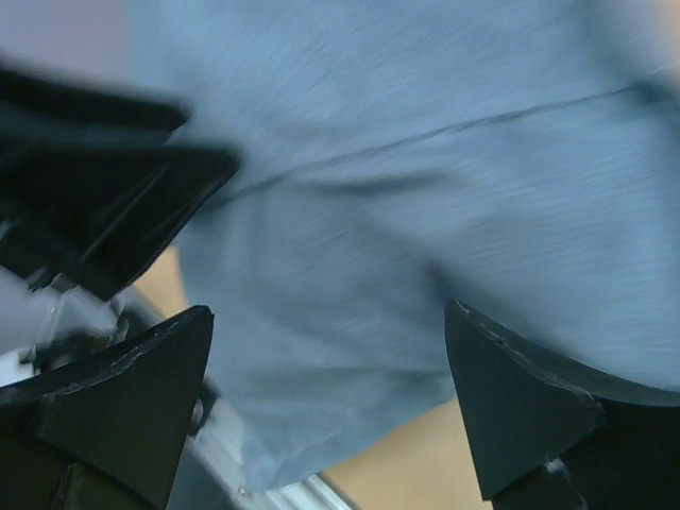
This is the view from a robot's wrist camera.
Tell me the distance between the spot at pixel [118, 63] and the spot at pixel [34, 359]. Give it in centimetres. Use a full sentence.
The estimated distance from the spot at pixel [34, 359] to the spot at pixel [118, 63] is 42.7 cm.

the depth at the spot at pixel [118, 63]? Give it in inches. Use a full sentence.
In camera coordinates, the spot at pixel [118, 63] has a depth of 23.6 in.

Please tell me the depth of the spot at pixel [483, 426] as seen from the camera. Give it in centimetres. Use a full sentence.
Looking through the camera, the spot at pixel [483, 426] is about 10.9 cm away.

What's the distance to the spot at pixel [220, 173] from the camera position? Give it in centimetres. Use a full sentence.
From the lens, the spot at pixel [220, 173] is about 20.0 cm away.

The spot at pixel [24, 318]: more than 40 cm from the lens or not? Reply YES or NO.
YES.

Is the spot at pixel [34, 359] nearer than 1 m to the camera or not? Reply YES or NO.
YES.

